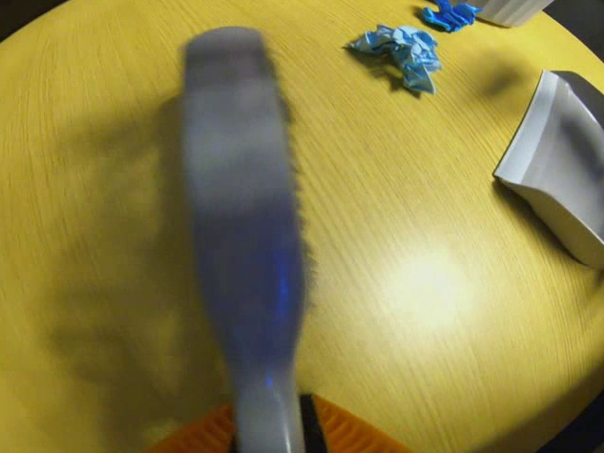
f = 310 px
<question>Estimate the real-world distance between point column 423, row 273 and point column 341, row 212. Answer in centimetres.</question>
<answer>5.8 cm</answer>
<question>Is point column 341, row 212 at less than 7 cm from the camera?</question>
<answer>no</answer>
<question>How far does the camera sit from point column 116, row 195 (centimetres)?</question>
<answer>14.2 cm</answer>
